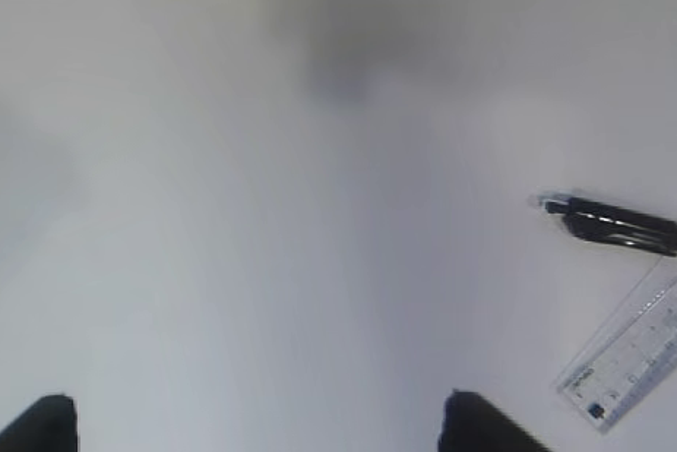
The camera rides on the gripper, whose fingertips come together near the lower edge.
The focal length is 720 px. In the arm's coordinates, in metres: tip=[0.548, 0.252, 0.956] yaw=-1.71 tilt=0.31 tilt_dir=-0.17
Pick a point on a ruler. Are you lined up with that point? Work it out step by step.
Ruler: at (629, 360)
Where the gripper would land: (248, 306)
Offset right in the picture ≈ 0.160 m
Offset up in the picture ≈ -0.022 m
Picture right, in the arm's axes = (cos(yaw), sin(yaw)) = (cos(-1.71), sin(-1.71)) = (-0.139, -0.990)
Picture up, in the arm's axes = (-sin(yaw), cos(yaw)) = (0.990, -0.139)
Move = offset right × picture right + offset up × picture up = 0.160 × (-0.139, -0.990) + (-0.022) × (0.990, -0.139) = (-0.044, -0.155) m
New position = tip + move = (0.548, 0.252) + (-0.044, -0.155) = (0.504, 0.097) m
Length of the move = √((-0.044)² + (-0.155)²) = 0.161 m
Lined up (within 0.02 m)? 0.161 ≥ 0.02, so no
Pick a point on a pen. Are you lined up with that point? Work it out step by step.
Pen: at (592, 221)
Where the gripper would land: (248, 306)
Offset right in the picture ≈ 0.140 m
Offset up in the picture ≈ 0.036 m
Picture right, in the arm's axes = (cos(yaw), sin(yaw)) = (cos(-1.71), sin(-1.71)) = (-0.139, -0.990)
Picture up, in the arm's axes = (-sin(yaw), cos(yaw)) = (0.990, -0.139)
Move = offset right × picture right + offset up × picture up = 0.140 × (-0.139, -0.990) + 0.036 × (0.990, -0.139) = (0.016, -0.144) m
New position = tip + move = (0.548, 0.252) + (0.016, -0.144) = (0.564, 0.108) m
Length of the move = √(0.016² + (-0.144)²) = 0.145 m
Lined up (within 0.02 m)? 0.145 ≥ 0.02, so no
